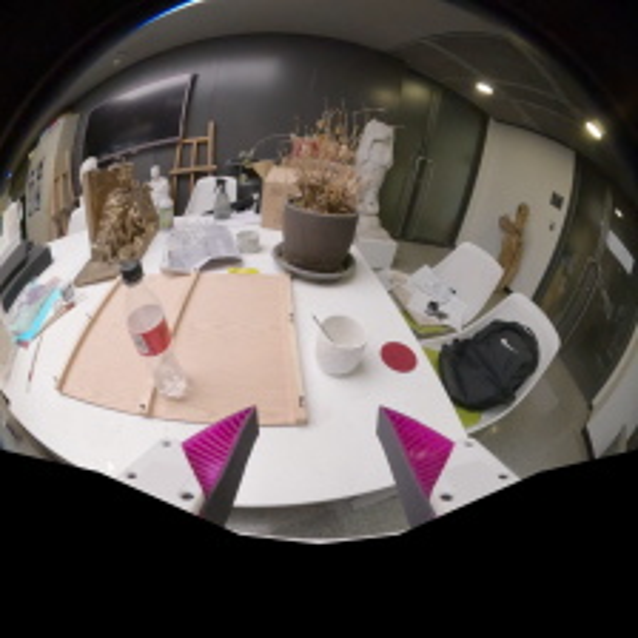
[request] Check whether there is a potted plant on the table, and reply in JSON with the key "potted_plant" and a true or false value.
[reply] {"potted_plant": true}
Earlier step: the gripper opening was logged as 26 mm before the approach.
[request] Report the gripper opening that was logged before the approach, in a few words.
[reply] 26 mm
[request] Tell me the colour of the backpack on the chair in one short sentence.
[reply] The backpack is black.
[request] I want to know how far the plastic bottle near column 149, row 328 is from the camera. Answer in cm. Return JSON.
[reply] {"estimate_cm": 26}
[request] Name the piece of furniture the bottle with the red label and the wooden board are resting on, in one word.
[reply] Table
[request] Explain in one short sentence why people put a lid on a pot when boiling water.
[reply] A lid traps heat, so the water boils faster.
